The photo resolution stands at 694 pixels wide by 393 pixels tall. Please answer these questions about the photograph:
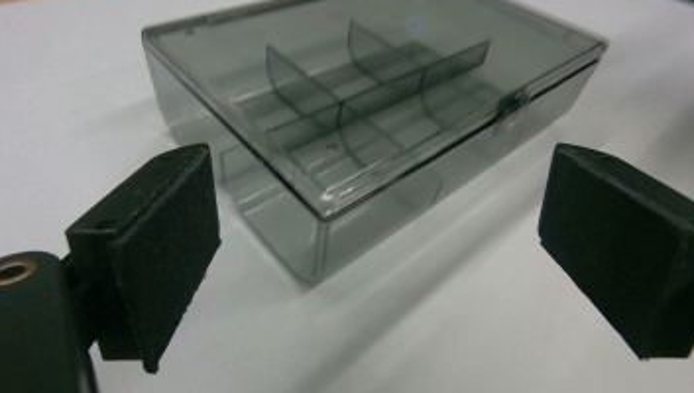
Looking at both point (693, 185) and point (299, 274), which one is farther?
point (693, 185)

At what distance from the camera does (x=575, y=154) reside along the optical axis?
9.0 cm

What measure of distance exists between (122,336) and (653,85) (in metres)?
0.351

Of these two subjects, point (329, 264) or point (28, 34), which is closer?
point (329, 264)

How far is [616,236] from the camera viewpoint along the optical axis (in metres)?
0.079

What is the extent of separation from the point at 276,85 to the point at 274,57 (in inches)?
0.63

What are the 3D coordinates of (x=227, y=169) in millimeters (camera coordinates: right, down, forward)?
(-47, -10, 166)

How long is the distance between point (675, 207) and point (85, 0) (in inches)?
13.82

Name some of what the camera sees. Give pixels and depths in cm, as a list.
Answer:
- box [366,101]: 20.8 cm

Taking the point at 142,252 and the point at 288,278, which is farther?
the point at 288,278

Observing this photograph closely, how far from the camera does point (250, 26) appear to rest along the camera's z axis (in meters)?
0.207

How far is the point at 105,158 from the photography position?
192mm

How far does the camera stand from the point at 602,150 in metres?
0.236

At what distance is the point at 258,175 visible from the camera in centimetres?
14.3

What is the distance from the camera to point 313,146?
201 mm

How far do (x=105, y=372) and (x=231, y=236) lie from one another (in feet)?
0.201

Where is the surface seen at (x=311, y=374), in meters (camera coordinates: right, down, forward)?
(-0.011, 0.057, 0.137)

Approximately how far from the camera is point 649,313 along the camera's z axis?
0.072 meters
